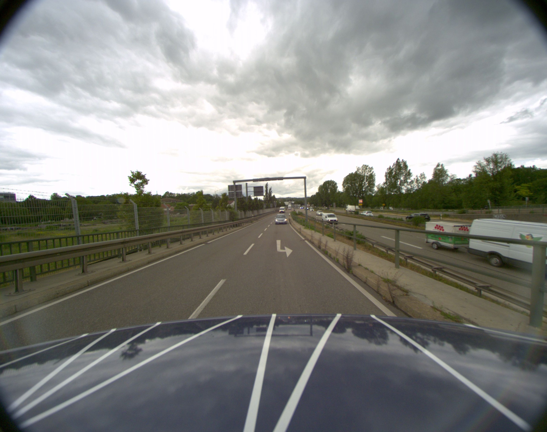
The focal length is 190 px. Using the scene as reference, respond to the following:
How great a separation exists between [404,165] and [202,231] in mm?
81159

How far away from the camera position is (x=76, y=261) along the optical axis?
16.1ft

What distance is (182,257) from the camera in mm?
8405

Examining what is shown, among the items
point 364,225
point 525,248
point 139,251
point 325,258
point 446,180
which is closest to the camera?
point 325,258

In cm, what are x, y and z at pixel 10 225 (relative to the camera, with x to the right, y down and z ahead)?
(-616, 17, 448)

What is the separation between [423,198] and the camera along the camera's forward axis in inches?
2556

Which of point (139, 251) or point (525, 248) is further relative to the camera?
point (525, 248)

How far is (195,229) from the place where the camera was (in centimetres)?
1392

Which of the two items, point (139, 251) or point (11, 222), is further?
point (139, 251)

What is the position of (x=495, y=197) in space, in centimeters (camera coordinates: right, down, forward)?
(4877, -452, 4236)

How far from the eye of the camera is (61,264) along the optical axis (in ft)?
15.0

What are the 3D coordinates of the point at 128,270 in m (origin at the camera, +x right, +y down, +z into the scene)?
(-4.60, 1.65, 6.04)

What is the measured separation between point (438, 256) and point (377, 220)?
24716mm

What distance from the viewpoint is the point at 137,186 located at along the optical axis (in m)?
11.0

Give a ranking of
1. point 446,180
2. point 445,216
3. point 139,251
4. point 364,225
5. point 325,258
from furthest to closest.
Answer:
point 446,180
point 445,216
point 364,225
point 139,251
point 325,258

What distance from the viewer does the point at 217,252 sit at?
927 centimetres

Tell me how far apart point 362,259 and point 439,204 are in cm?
6793

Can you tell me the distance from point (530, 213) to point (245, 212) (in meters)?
46.3

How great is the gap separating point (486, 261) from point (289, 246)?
43.1 feet

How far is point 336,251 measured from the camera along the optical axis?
7.80 meters

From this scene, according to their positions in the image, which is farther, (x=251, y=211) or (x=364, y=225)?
(x=251, y=211)

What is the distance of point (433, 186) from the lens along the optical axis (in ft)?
186

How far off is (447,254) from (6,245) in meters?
21.4
